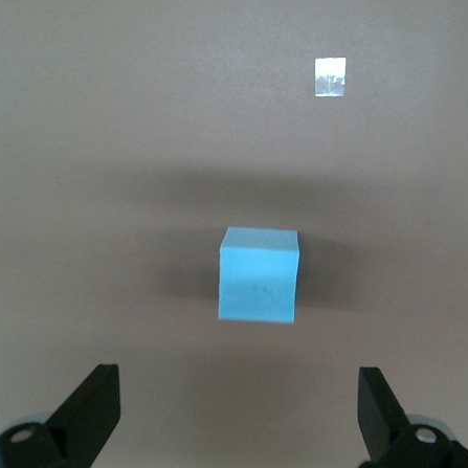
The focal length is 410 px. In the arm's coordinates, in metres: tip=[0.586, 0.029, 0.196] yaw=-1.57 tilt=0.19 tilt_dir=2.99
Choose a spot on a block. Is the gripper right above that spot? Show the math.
Block: pixel (258, 276)
Where the gripper would land: (257, 255)
Error right in the picture ≈ 0.000 m
Error up in the picture ≈ -0.017 m
Picture right, in the arm's axes = (cos(yaw), sin(yaw)) = (cos(-1.57), sin(-1.57)) = (0.001, -1.000)
Picture up, in the arm's axes = (-sin(yaw), cos(yaw)) = (1.000, 0.001)
Move = error right × picture right + error up × picture up = 0.000 × (0.001, -1.000) + (-0.017) × (1.000, 0.001) = (-0.017, 0.000) m
Target = tip + move = (0.586, 0.029) + (-0.017, 0.000) = (0.569, 0.029) m
Distance to move = √((-0.017)² + 0.000²) = 0.017 m
Lined up (within 0.02 m)? 0.017 < 0.02, so yes
